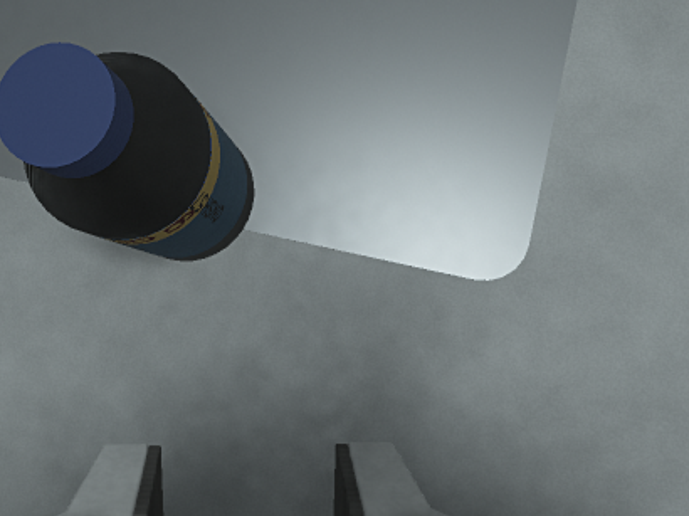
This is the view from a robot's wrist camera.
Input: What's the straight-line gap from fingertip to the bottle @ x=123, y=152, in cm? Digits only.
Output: 10.5
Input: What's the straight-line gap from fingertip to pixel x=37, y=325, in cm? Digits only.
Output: 21.2
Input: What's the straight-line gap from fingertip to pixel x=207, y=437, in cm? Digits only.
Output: 18.3
